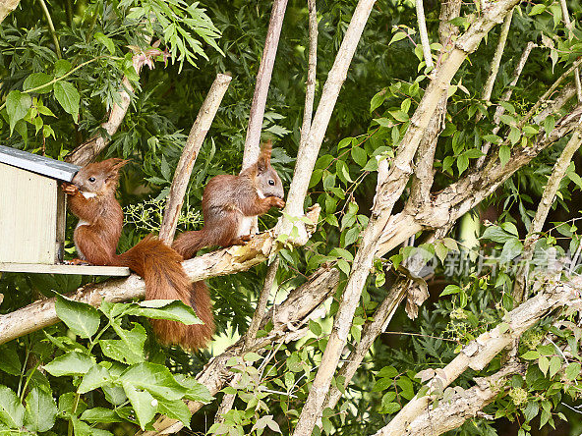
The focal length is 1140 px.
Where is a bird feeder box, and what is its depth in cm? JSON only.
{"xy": [19, 215], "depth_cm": 176.7}
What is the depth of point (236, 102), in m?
2.21
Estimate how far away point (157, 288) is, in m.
1.81
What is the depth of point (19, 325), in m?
1.87
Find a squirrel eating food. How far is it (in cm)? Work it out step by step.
Pixel: (139, 257)
Edge pixels: (74, 177), (205, 344)
Apparent span = √((205 − 74)² + (344 − 177)²) = 212 px
True span ≈ 34.5 cm
Depth = focal length × true span ÷ apparent span = 1140 × 34.5 ÷ 212 = 185.5 cm
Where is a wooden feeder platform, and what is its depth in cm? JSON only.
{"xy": [41, 269], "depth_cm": 174.9}
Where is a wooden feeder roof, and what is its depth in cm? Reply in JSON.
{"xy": [32, 162], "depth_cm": 175.8}
